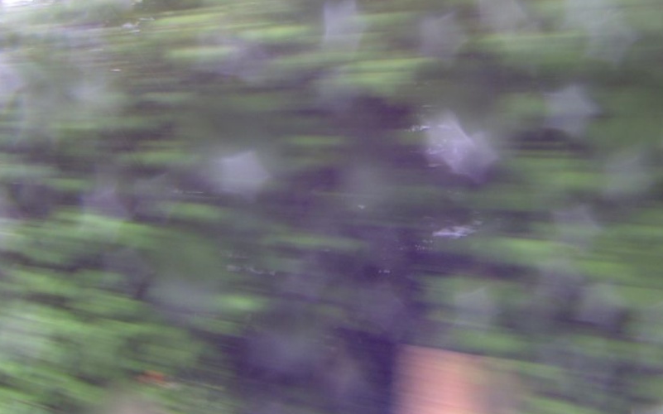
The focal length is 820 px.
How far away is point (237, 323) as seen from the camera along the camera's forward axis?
12.1ft

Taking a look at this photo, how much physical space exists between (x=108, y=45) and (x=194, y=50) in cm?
104

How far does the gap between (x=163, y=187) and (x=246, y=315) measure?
0.88m

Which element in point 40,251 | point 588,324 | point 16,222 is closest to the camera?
point 588,324

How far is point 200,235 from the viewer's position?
12.8 feet

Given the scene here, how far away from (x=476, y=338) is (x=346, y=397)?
5.61ft

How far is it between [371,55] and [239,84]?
100 centimetres

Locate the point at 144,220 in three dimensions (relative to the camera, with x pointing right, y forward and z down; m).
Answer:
(-0.94, 4.22, 0.08)

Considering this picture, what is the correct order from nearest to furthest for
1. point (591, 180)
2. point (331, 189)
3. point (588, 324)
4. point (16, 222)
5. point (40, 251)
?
point (591, 180), point (588, 324), point (331, 189), point (40, 251), point (16, 222)

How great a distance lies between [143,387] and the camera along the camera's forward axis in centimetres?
390

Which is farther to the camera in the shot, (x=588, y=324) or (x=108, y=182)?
(x=108, y=182)

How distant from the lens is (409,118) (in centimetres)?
343

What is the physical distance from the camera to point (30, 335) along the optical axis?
153 inches

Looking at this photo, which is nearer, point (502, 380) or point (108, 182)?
point (502, 380)

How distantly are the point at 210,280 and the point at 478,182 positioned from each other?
130cm

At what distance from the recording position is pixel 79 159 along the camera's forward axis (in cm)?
385

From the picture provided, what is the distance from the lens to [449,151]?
328cm

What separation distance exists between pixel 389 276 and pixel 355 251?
0.85 feet

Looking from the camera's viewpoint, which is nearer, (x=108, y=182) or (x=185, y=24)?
(x=185, y=24)

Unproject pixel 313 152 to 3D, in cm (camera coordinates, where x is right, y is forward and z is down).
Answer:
(-7, 352, -22)

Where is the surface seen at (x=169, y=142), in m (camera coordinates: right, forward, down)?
(-0.75, 3.96, -0.28)

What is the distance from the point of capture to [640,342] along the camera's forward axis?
282 centimetres

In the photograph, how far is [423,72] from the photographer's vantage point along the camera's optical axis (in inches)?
126
